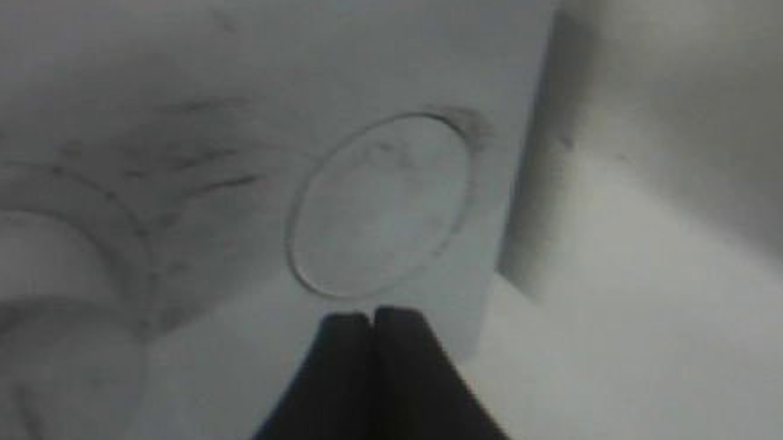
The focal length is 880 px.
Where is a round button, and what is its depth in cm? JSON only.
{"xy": [384, 203], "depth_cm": 14.3}
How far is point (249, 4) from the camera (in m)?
0.113
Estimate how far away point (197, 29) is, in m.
0.111
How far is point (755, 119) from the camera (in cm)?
13.5
